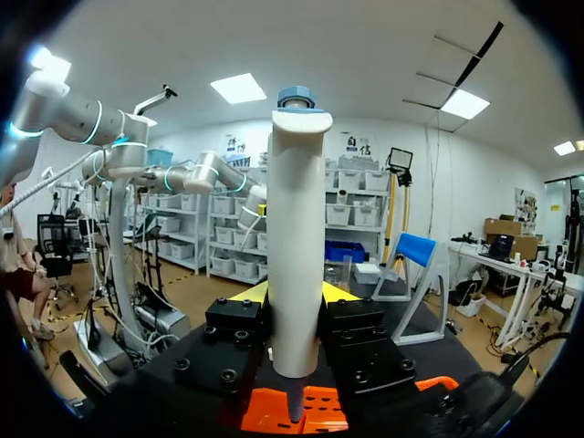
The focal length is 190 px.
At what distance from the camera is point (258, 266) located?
8.164ft

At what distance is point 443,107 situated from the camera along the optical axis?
1.732 meters

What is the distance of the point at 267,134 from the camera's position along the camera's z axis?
2.949 meters

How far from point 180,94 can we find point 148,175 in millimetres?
2219

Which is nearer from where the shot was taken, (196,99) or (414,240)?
(414,240)

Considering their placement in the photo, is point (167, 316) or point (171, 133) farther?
point (171, 133)

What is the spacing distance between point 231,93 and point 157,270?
2342 millimetres

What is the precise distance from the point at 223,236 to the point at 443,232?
328.8 cm

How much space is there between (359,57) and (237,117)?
232.2 cm

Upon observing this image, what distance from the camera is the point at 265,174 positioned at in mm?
2390

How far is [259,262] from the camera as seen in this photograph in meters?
2.548

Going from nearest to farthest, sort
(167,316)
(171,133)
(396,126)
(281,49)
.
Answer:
1. (167,316)
2. (281,49)
3. (396,126)
4. (171,133)

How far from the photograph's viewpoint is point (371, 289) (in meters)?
0.743

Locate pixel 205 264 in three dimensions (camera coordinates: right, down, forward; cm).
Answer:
(-143.3, 81.6, 275.4)

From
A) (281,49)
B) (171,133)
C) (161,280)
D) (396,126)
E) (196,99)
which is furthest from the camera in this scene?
(171,133)

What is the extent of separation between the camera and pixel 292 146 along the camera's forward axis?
70mm

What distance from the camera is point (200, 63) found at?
1.468 meters

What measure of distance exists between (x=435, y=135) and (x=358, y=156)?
146.9cm

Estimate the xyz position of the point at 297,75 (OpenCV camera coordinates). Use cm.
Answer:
(1.4, -160.0, 182.8)

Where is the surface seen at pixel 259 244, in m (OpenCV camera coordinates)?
(-0.453, 0.391, 2.364)

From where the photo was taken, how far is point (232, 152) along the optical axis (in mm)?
3082

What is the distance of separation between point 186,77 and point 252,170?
159.6 centimetres

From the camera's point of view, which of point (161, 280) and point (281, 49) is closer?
point (281, 49)
